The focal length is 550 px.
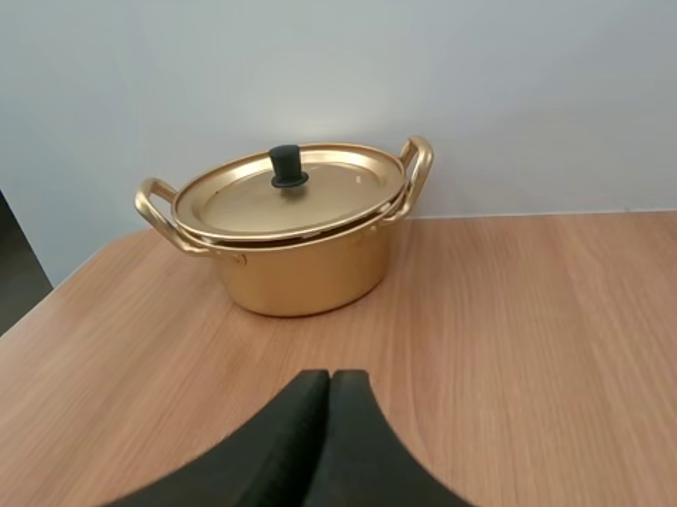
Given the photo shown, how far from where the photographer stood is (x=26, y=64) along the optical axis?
499mm

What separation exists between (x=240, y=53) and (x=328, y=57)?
0.239ft

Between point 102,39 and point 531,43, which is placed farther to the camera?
point 102,39

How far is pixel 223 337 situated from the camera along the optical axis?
38.8 cm

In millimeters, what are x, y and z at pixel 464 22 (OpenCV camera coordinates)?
(96, -175, 409)

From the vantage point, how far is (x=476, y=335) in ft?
1.14

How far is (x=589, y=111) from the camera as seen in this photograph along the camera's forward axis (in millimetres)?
422

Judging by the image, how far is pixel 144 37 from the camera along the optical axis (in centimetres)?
46.6

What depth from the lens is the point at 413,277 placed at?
417 millimetres

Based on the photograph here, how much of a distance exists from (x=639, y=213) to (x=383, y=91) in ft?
0.79

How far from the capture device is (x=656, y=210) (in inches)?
17.73

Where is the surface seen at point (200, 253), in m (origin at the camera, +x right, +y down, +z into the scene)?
(-0.089, 0.000, 0.372)

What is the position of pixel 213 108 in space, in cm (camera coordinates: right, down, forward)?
(-10.6, -12.5, 48.7)

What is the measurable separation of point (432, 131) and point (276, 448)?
40.6 centimetres

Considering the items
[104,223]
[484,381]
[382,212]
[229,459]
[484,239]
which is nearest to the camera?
[229,459]

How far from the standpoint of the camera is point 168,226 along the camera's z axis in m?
0.39

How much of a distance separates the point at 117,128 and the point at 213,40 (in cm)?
12.9

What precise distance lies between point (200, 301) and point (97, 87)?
21.9cm

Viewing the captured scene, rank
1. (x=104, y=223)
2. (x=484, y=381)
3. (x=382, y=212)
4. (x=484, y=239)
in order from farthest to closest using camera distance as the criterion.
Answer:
(x=104, y=223)
(x=484, y=239)
(x=382, y=212)
(x=484, y=381)

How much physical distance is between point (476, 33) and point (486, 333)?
22.8 centimetres

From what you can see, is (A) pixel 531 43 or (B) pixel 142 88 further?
(B) pixel 142 88

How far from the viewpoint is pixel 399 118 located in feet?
1.50

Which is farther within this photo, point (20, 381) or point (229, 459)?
point (20, 381)
